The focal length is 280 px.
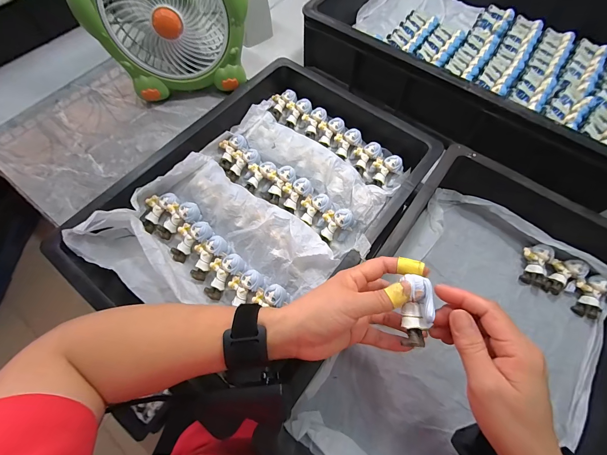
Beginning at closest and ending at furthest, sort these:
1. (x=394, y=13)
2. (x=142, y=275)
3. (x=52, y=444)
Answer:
(x=52, y=444) → (x=142, y=275) → (x=394, y=13)

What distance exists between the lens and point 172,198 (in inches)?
15.83

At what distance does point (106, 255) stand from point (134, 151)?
0.779 feet

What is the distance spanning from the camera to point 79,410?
0.212 m

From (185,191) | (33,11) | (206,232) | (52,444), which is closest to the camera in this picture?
(52,444)

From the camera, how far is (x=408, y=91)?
0.486m

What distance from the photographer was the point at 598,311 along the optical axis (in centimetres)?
37.2

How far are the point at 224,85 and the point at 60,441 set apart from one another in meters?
0.543

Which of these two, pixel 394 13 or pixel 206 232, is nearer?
pixel 206 232

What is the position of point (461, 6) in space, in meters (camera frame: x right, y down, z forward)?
(0.348, -0.486, 0.619)

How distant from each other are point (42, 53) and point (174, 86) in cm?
49.4

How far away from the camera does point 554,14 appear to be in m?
0.557

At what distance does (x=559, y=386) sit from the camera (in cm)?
34.9

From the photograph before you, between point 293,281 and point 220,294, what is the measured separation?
0.098 m

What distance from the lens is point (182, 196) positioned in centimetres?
42.6

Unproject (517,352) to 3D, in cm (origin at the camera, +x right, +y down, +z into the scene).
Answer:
(15.8, 9.3, 20.8)

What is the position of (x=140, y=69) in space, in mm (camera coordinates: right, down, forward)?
(-287, -278, 494)

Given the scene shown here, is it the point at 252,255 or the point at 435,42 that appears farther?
the point at 435,42

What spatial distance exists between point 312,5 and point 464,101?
0.305 meters

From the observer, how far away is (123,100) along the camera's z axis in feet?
1.923

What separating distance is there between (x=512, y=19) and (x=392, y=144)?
1.392 ft

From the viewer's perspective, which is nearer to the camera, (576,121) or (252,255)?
(252,255)

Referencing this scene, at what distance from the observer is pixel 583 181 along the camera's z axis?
0.433 m
